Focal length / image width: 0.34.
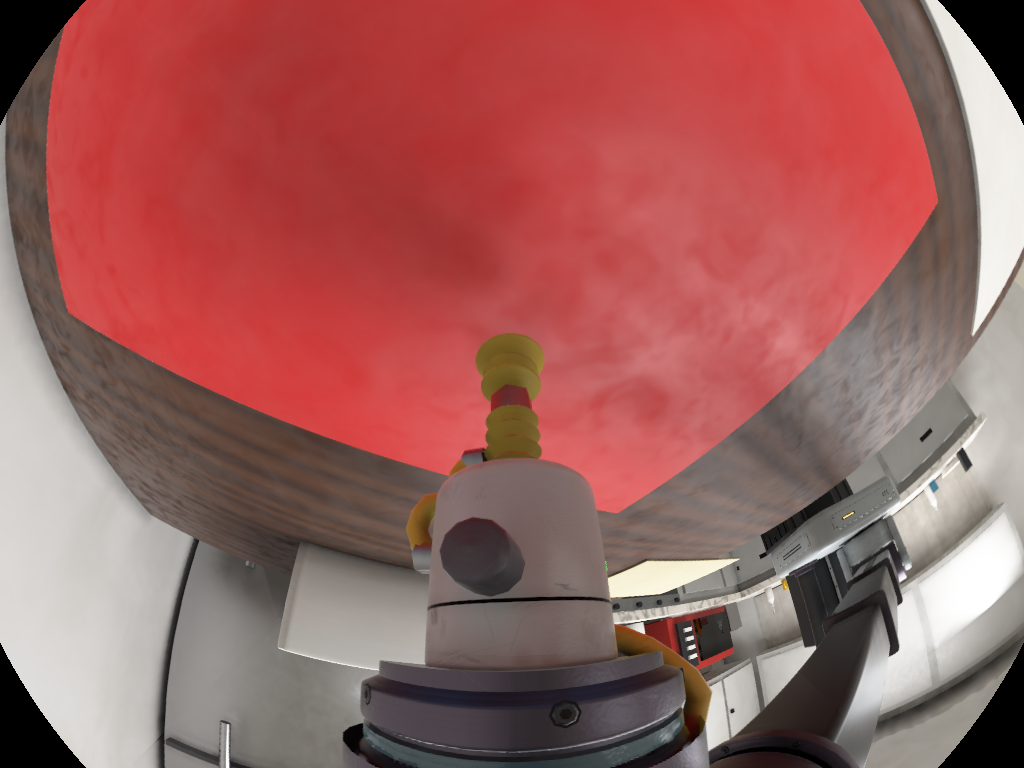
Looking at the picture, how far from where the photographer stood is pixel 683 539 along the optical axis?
47.4 centimetres

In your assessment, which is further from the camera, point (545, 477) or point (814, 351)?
point (814, 351)

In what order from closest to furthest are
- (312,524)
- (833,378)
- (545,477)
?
(545,477) → (833,378) → (312,524)

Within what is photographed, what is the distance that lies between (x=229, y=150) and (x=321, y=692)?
1333 millimetres

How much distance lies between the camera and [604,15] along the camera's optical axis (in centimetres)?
6.6

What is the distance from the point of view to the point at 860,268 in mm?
127

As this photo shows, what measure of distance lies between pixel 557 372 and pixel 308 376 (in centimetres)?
13.9

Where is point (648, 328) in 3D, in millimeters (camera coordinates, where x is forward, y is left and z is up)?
(160, -67, 27)

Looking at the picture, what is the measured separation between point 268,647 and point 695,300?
4.449 ft

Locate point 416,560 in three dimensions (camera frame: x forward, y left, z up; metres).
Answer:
(0.075, 0.024, -0.043)

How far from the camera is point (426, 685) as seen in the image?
35 mm

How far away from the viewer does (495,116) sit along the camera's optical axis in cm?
9.4

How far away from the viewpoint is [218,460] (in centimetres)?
28.0

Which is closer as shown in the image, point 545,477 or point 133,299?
point 545,477

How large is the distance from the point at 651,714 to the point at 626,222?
0.485ft

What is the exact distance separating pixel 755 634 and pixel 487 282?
4184 mm

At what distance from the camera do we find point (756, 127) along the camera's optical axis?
3.47 inches

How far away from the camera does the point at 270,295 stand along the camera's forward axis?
0.444ft

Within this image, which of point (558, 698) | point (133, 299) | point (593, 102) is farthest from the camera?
point (133, 299)

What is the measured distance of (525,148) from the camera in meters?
0.103

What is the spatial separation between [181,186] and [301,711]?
4.365 feet

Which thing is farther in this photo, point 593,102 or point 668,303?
point 668,303

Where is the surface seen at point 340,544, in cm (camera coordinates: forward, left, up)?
(43.0, 25.3, -23.7)
